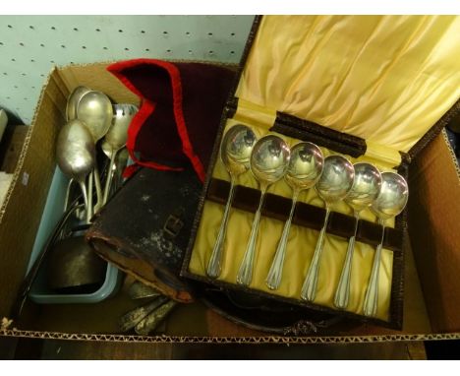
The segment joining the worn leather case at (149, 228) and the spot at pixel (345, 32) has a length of 29.2 cm.
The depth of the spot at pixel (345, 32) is 51.8 cm.
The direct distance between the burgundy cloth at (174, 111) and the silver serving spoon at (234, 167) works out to 9.4 cm.
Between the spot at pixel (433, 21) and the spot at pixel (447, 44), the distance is 3.3 cm.
